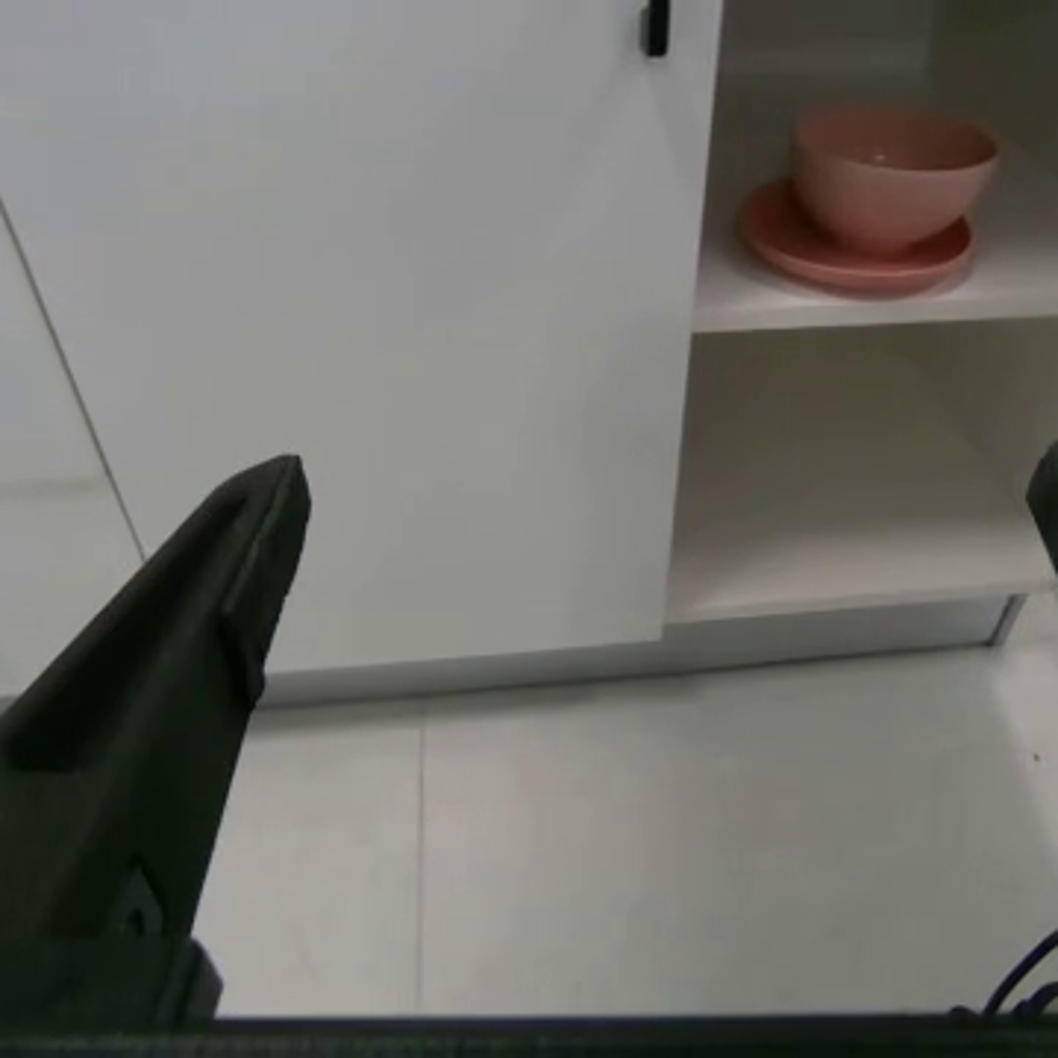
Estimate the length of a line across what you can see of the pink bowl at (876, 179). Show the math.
Real span ≈ 13.1 cm
Edges: (794, 179), (988, 179)
Span in pixels = 988 - 794 = 194 px
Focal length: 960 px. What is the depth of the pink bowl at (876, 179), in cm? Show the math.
Depth = focal length × real span / span in pixels = 960 × 13.1 / 194 = 64.8 cm
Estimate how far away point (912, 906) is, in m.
0.766
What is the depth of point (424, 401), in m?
0.630
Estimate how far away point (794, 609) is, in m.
0.846
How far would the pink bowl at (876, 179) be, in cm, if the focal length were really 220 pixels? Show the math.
Depth = focal length × real span / span in pixels = 220 × 13.1 / 194 = 14.9 cm
